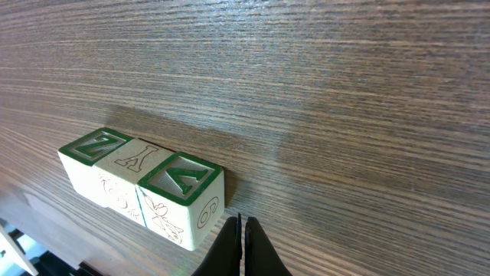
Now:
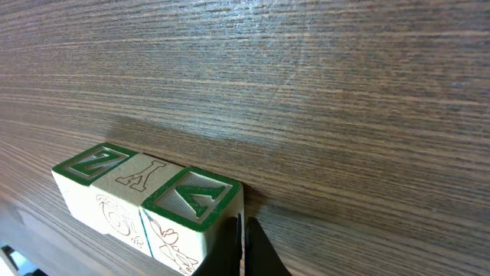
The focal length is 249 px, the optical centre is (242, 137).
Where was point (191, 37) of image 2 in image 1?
[167, 39]
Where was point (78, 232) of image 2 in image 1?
[80, 212]
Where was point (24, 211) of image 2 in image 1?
[30, 194]
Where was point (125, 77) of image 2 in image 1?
[115, 71]
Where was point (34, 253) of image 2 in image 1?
[41, 234]
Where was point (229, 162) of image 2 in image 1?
[203, 144]
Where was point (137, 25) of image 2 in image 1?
[122, 28]
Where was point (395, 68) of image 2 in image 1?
[319, 67]
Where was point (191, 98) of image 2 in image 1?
[169, 90]
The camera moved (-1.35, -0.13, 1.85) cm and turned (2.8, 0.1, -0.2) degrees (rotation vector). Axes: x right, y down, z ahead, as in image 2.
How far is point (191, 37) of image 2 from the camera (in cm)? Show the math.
In image 1: (167, 39)
Lens distortion: small
Corrected for the turn = (167, 39) rotated by (-2.8, -0.1, 0.2) degrees = (168, 52)
Shift in x = 168 - 191 = -23 px
Pixels from centre = 168 - 242 = -74 px
Depth = (focal length * move right - pixels from centre * move ahead) / shift = (249 * (-1.35) - (-74) * 1.85) / (-23) = (-336.15 - (-136.9)) / (-23) = -199.25 / (-23) = 8.7 cm
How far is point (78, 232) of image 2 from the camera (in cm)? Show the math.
In image 1: (80, 212)
Lens distortion: small
Corrected for the turn = (80, 212) rotated by (-2.8, -0.1, 0.2) degrees = (76, 225)
Shift in y = 225 - 232 = -7 px, too small to triangulate
Depth ~ 23.5 cm
